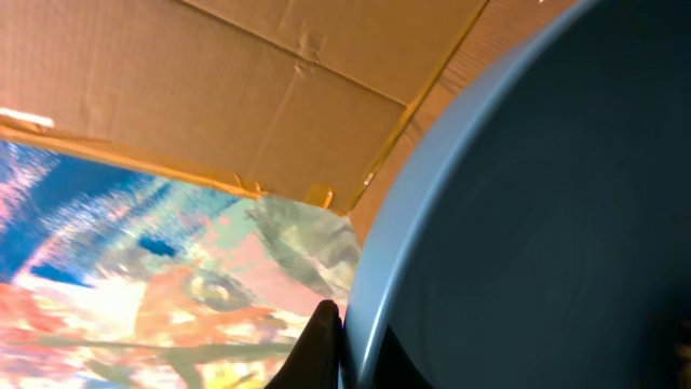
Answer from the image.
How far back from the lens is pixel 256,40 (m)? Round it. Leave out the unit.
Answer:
0.43
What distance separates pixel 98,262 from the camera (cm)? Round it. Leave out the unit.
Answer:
56
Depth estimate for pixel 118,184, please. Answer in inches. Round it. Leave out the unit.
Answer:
19
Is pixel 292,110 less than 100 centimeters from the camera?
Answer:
Yes.
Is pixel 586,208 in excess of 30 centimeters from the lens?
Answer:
No.
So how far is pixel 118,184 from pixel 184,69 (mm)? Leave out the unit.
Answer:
196
